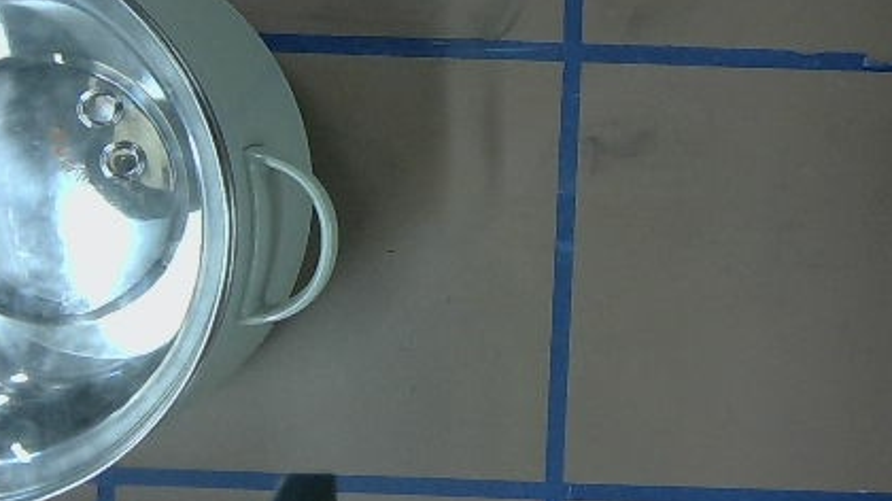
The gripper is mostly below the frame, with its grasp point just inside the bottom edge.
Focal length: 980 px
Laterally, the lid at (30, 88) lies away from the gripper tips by 10.3 in to the left.
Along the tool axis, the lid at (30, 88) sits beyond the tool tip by 12.2 in.
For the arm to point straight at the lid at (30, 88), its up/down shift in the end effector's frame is 1.9 in up.
